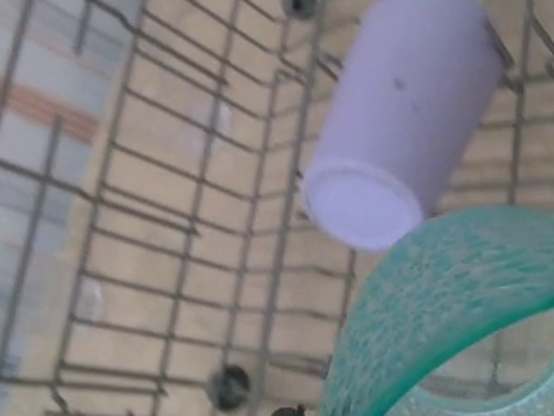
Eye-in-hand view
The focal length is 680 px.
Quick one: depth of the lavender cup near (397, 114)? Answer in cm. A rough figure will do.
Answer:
About 31 centimeters.
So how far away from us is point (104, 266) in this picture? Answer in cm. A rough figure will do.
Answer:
About 71 centimeters.
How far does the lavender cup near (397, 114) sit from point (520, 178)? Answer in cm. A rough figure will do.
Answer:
About 16 centimeters.
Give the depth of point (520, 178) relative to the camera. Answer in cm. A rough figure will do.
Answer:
About 42 centimeters.
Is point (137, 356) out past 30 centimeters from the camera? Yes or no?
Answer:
Yes.
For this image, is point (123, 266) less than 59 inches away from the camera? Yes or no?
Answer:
Yes.
